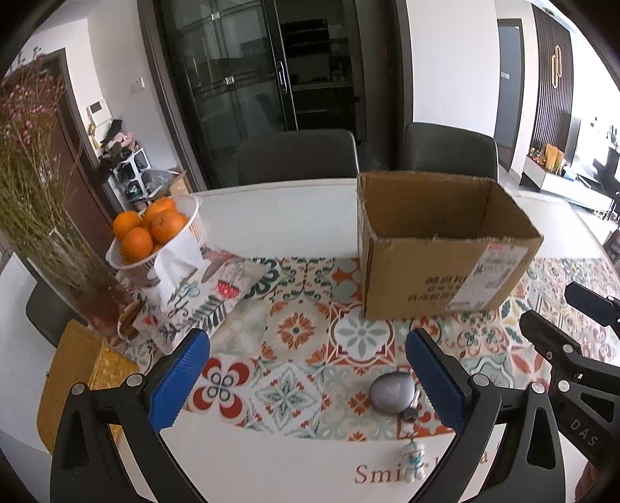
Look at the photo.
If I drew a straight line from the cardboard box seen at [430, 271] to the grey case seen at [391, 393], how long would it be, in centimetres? ~14.5 centimetres.
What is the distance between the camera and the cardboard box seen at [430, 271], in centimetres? ~24.0 centimetres.
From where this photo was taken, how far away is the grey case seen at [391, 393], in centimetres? ~23.0 centimetres.
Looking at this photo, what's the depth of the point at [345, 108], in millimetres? ~2677 millimetres.
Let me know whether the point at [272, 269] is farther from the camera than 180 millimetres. Yes.
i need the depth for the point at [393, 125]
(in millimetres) ~1359 millimetres.
